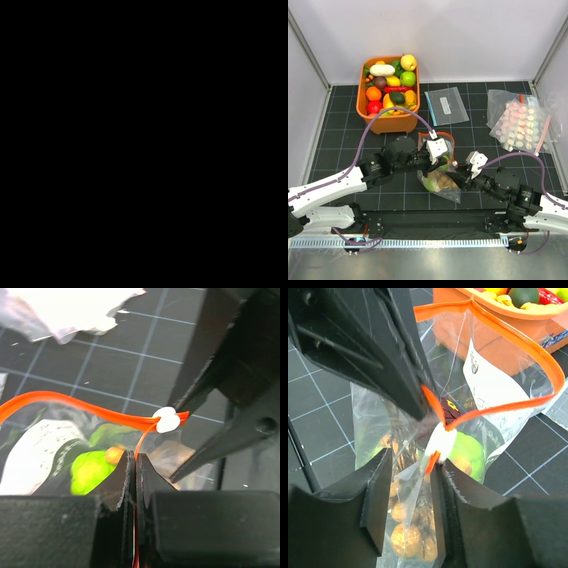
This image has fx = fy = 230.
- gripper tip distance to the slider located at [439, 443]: 34mm.
